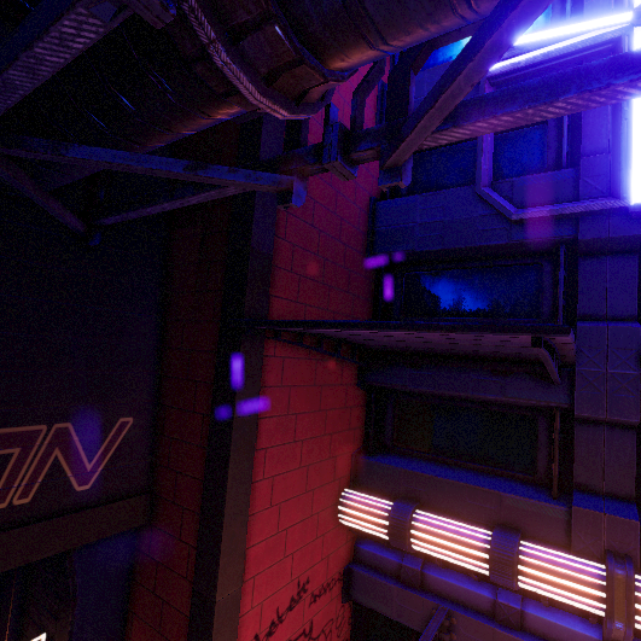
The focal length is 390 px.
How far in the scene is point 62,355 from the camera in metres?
5.67

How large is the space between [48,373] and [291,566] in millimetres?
5165

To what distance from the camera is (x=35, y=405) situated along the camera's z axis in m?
5.35

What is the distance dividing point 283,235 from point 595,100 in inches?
190

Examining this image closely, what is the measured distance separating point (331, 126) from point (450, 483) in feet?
22.6

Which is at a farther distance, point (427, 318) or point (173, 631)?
point (427, 318)

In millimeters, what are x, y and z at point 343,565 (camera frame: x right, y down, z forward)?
(513, 5387, 8446)

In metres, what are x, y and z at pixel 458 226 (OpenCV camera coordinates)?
(2.90, -1.98, 8.10)

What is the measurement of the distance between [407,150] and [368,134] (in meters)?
0.58

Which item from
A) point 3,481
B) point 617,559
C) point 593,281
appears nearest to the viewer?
point 3,481

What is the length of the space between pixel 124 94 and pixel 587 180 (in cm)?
729

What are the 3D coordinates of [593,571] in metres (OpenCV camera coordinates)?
(4.16, 3.82, 5.82)

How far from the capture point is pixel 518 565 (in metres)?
6.28

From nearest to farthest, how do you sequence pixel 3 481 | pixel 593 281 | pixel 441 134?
1. pixel 441 134
2. pixel 3 481
3. pixel 593 281

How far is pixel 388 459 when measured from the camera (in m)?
8.56

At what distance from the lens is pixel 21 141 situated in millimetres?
3300

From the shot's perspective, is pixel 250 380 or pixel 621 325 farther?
pixel 621 325

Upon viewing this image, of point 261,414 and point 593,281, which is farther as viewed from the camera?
point 593,281

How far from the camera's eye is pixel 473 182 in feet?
28.7

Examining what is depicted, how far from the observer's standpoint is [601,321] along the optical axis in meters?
6.76

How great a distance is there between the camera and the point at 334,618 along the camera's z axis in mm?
8182

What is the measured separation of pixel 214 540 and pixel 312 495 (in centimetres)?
241

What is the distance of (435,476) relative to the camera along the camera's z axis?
305 inches
